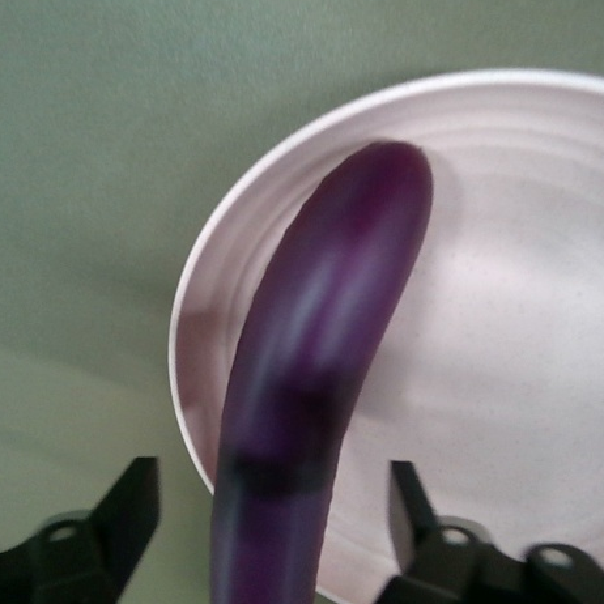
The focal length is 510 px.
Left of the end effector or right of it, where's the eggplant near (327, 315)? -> right
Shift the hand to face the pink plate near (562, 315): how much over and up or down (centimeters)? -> right: 9.2 centimeters and up: 6.0 centimeters
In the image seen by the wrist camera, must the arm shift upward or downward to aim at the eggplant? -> up
